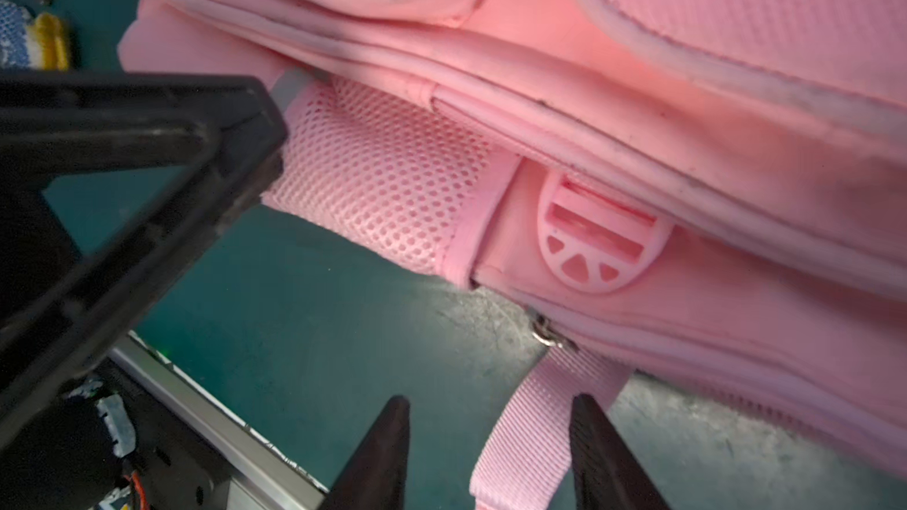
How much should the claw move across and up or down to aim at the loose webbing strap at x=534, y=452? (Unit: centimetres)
1 to the right, 3 down
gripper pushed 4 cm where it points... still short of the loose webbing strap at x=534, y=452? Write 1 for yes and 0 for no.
0
